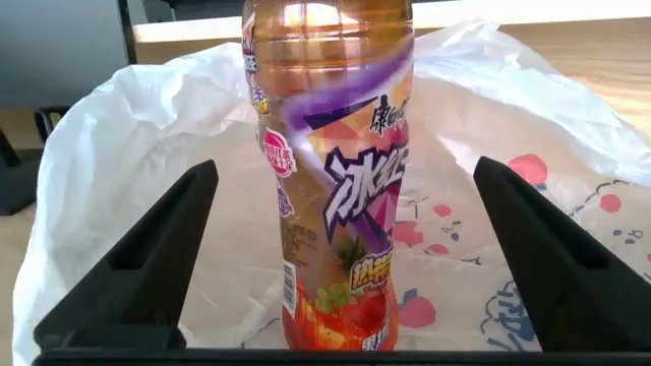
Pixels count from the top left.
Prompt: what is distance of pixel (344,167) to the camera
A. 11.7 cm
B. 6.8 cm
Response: A

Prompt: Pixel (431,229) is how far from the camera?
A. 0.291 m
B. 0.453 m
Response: A

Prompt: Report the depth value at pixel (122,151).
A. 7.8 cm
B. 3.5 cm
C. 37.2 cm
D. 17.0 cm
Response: D

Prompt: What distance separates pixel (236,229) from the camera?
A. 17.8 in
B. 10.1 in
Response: B

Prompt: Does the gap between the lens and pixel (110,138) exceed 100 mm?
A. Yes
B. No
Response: A

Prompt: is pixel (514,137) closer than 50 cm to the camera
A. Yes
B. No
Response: A

